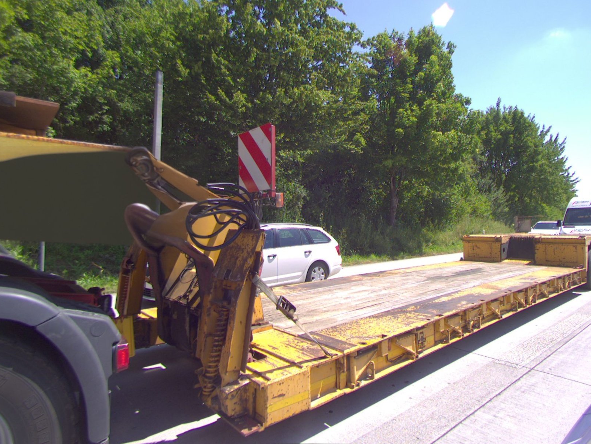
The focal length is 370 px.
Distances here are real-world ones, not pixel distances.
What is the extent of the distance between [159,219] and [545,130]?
46.5 meters

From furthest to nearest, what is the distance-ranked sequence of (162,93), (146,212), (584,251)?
(584,251) → (162,93) → (146,212)

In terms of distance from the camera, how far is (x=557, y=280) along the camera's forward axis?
623 cm

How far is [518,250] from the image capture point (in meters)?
9.10

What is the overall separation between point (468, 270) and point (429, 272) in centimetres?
102

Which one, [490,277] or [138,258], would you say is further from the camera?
[490,277]

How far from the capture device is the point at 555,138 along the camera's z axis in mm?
37975

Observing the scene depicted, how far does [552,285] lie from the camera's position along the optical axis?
6050 mm

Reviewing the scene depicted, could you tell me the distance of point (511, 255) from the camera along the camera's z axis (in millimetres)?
9135

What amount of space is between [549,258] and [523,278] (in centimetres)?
306

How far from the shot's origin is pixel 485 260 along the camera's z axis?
8.99 m

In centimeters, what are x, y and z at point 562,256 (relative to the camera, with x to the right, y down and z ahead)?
(598, 75, 798)

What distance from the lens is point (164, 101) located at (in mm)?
2451

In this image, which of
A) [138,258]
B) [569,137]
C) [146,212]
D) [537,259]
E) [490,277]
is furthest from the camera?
[569,137]

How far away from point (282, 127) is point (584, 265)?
8.13 meters

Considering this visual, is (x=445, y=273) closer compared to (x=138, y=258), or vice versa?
(x=138, y=258)

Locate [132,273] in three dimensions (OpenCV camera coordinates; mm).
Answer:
(-1699, 511, 3918)

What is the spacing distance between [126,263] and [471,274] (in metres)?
5.46

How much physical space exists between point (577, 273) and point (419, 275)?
11.1 feet

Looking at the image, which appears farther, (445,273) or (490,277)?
(445,273)

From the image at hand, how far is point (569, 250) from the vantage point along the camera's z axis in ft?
25.7

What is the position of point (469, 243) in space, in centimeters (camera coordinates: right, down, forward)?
(465, 55, 959)

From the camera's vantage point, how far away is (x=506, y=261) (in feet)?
28.6
